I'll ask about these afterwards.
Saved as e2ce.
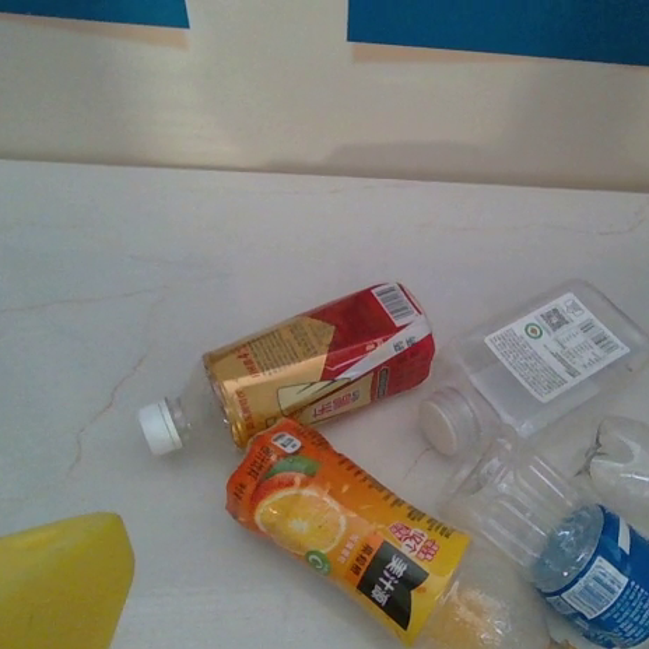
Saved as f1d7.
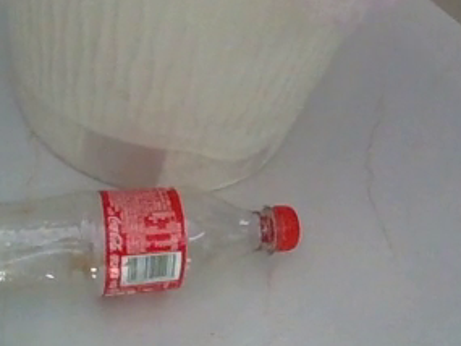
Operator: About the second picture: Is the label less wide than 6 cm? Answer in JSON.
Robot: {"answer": true}
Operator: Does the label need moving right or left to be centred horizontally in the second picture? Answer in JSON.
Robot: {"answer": "right"}
